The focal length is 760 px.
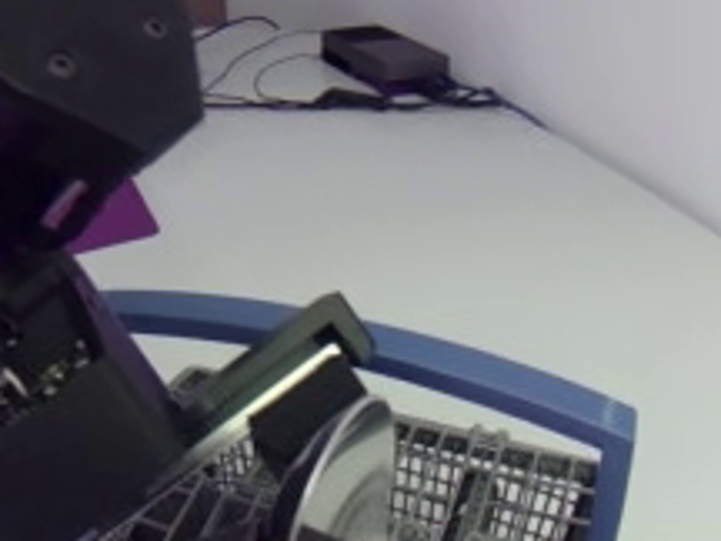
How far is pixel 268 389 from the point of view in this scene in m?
0.20

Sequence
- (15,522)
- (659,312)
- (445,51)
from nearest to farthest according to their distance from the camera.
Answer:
(15,522) < (659,312) < (445,51)

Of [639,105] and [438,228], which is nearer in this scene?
[438,228]

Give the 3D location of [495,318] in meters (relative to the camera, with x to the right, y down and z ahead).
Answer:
(0.116, 0.040, 0.642)

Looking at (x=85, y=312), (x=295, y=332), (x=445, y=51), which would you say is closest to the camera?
(x=85, y=312)

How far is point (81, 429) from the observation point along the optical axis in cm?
12.6

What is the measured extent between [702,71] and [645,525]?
54.2cm

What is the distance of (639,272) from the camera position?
0.71 m

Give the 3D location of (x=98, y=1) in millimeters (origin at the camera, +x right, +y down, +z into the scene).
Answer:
(-51, -55, 139)

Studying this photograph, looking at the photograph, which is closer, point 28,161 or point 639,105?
point 28,161

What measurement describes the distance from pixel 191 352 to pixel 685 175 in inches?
23.52

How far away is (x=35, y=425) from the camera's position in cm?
12.4

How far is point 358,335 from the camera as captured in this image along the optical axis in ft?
0.69

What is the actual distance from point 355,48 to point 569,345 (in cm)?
75.1

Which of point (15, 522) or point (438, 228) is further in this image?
point (438, 228)

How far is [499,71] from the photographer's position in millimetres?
1126

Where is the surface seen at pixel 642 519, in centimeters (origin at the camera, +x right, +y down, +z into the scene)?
(18.7, 15.7, 45.1)

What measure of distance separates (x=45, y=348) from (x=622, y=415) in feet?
0.55

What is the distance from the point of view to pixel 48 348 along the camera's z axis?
158 millimetres

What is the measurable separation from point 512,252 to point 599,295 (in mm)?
104

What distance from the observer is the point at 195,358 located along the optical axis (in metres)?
0.59

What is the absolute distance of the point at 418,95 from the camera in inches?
44.83

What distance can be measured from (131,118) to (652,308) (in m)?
0.61
